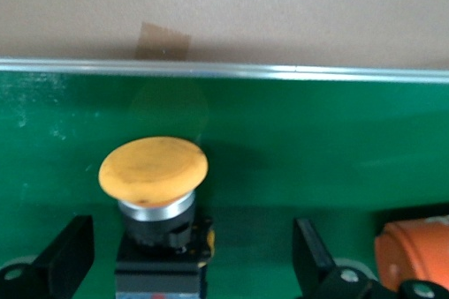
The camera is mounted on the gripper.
Query: so is the yellow button at pixel (153,174) left of the tool tip or what
Result: yes
